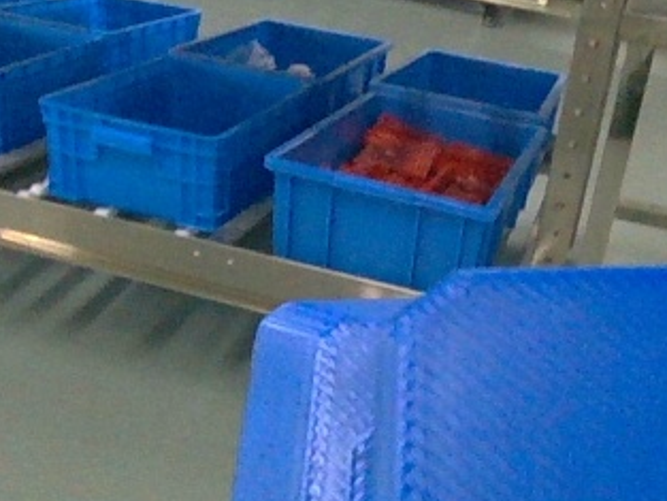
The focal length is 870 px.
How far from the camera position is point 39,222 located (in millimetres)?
1466

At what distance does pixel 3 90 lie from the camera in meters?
1.584

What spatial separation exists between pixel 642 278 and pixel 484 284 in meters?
0.013

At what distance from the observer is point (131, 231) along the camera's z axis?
1402 millimetres

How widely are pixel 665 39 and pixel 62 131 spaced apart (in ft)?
3.055

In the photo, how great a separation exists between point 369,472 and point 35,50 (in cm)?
202.8

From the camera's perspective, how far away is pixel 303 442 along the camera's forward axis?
0.072 metres

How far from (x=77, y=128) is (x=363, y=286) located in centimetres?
53.0

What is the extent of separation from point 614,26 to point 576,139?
16.6cm

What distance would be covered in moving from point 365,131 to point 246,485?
5.192ft

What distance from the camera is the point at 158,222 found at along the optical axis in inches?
57.90

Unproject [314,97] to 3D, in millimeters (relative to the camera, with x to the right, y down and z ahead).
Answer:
(-33, -295, 1693)

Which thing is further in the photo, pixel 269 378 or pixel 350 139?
pixel 350 139

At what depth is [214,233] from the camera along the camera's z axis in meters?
1.413

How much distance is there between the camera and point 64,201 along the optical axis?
150.1 cm

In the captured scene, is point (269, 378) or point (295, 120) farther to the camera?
point (295, 120)

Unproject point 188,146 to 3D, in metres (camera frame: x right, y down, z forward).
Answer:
(-0.217, -0.159, 1.365)

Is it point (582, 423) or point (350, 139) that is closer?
point (582, 423)

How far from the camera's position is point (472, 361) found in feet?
0.224

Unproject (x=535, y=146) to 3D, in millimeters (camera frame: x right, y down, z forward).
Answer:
(346, -179, 1455)

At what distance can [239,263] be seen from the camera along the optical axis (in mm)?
1351
